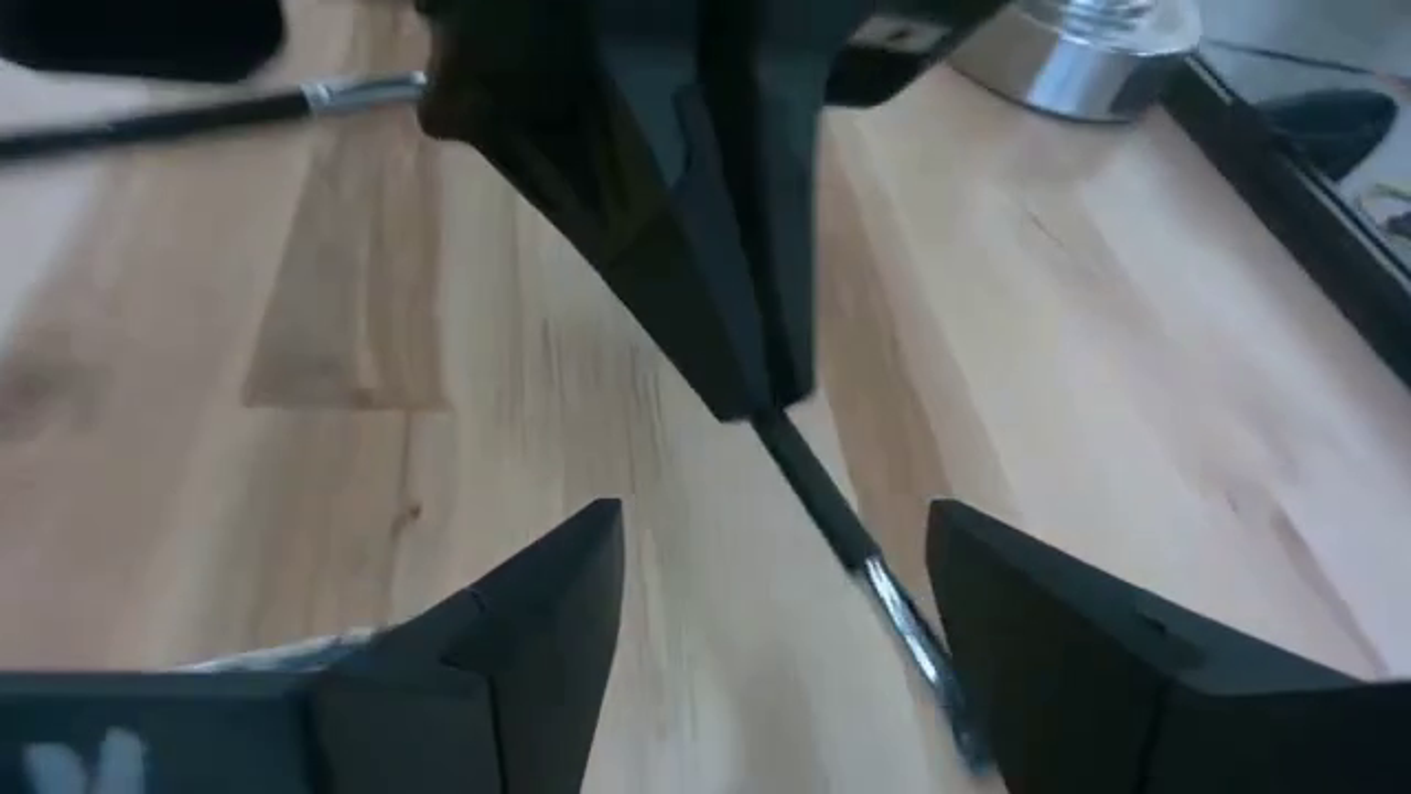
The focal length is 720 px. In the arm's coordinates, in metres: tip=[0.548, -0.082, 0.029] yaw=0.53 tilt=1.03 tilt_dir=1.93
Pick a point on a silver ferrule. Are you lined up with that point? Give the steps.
Silver ferrule: pixel (336, 95)
Spot straight below the gripper: (707, 613)
Gap right in the image ≈ -0.110 m
Gap up in the image ≈ 0.141 m
Image right, in the arm's axes = (cos(yaw), sin(yaw)) = (cos(0.53), sin(0.53)) = (0.863, 0.506)
Image up, in the arm's axes = (-sin(yaw), cos(yaw)) = (-0.506, 0.863)
Move = gap right × image right + gap up × image up = -0.110 × (0.863, 0.506) + 0.141 × (-0.506, 0.863) = (-0.166, 0.066) m
New position = tip + move = (0.548, -0.082) + (-0.166, 0.066) = (0.382, -0.016) m
Length of the move = √((-0.166)² + 0.066²) = 0.179 m
Lined up (within 0.02 m)? 0.179 ≥ 0.02, so no
